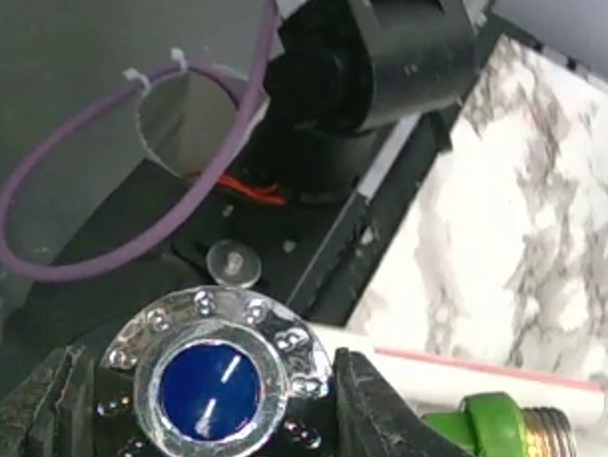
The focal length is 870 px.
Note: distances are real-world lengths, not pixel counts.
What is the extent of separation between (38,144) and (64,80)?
0.06 m

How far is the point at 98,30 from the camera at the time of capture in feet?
1.77

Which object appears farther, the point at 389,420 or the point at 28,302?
the point at 28,302

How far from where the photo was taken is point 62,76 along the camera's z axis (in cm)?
50.9

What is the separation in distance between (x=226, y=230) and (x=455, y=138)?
187mm

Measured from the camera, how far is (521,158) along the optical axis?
23.07 inches

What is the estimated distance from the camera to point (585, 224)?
564 millimetres

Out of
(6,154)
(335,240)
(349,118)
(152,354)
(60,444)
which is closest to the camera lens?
(60,444)

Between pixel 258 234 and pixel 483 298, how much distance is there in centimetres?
13.6

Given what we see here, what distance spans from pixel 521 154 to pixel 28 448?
1.729ft

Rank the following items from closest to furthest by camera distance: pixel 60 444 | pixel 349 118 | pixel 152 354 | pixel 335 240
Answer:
1. pixel 60 444
2. pixel 152 354
3. pixel 349 118
4. pixel 335 240

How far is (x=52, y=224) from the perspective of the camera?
445 millimetres

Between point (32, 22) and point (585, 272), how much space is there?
0.37 meters

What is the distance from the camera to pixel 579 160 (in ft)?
1.97

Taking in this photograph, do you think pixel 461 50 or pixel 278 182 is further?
pixel 278 182

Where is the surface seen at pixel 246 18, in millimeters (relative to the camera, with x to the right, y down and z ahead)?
(-40, -140, 586)

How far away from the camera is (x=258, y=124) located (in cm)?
49.6

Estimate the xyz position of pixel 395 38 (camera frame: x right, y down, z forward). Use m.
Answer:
(0.041, -0.085, 0.397)

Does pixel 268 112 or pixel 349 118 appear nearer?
pixel 349 118

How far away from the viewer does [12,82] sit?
0.50 m

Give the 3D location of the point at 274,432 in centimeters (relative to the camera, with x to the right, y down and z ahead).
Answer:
(-0.5, 3.0, 12.6)

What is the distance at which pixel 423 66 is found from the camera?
406 mm

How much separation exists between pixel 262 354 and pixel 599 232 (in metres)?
0.47
